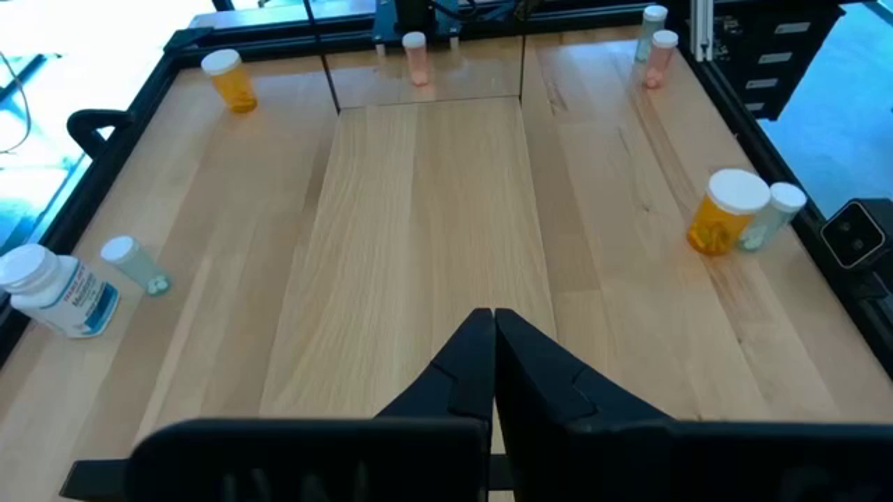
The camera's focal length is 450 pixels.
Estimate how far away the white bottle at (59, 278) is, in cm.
35.0
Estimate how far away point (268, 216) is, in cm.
47.3
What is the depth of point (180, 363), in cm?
37.9
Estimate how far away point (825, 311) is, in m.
0.362
